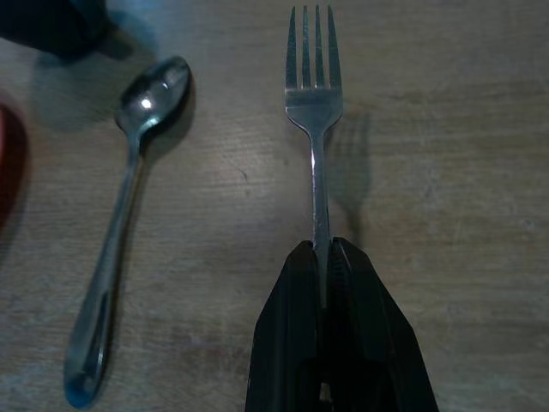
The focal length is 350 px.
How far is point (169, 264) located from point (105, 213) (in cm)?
4.4

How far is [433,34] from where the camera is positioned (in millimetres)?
169

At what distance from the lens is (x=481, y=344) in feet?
0.387

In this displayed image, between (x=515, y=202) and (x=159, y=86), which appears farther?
(x=159, y=86)

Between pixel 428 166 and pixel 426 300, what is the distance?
0.179 ft

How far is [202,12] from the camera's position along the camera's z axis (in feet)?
0.665

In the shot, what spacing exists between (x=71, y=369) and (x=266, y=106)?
138 millimetres

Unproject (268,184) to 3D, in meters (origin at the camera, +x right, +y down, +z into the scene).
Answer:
(-0.003, -0.008, 0.152)

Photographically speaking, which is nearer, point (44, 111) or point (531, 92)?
point (531, 92)

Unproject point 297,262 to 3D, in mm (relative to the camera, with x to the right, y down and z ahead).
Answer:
(6, 15, 88)

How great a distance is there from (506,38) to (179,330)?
19.6 centimetres

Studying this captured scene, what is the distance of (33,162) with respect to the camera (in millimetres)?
184

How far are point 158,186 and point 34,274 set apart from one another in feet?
0.221

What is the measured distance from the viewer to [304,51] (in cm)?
14.7

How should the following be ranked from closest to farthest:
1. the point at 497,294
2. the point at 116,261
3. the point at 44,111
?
1. the point at 497,294
2. the point at 116,261
3. the point at 44,111

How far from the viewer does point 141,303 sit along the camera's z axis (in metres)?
0.142

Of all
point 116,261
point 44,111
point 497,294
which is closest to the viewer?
point 497,294

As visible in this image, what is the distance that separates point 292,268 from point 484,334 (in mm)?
81

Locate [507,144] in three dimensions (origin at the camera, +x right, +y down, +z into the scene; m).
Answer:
(0.096, -0.024, 0.142)

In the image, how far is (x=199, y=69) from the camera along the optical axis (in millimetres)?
186

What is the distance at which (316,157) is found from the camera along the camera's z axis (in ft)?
0.398

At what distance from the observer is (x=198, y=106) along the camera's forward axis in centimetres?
17.6
